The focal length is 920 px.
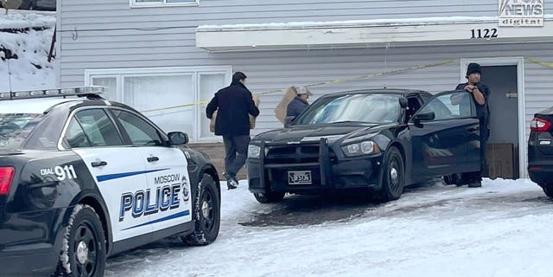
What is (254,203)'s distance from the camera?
39.1 feet

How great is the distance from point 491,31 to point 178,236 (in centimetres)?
788

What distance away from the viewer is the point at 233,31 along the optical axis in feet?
50.4

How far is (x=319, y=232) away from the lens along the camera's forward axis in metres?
9.46

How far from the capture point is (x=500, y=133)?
18.2 meters

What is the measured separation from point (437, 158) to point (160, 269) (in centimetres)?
541

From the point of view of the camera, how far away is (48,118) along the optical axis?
6.96m

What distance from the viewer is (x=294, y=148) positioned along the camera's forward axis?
10906 millimetres

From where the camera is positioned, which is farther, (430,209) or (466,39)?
(466,39)

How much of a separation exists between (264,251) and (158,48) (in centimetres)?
892

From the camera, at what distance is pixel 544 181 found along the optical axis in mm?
10266

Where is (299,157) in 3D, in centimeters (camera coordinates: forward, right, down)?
(1087, 27, 23)

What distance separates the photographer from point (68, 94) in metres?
7.75

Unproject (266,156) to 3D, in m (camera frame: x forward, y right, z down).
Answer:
(11.07, -0.12, 0.21)

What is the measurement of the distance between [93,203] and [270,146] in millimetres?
4240

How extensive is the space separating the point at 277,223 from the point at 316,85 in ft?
20.5

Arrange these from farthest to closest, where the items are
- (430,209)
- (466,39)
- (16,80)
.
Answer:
(16,80) → (466,39) → (430,209)

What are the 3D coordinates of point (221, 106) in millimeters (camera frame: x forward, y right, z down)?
(13562, -813, -467)

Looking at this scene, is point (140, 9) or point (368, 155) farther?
point (140, 9)

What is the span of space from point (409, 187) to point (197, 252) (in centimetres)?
499

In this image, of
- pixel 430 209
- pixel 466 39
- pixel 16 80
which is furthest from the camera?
pixel 16 80

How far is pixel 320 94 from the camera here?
1634cm

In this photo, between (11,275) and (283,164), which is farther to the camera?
(283,164)
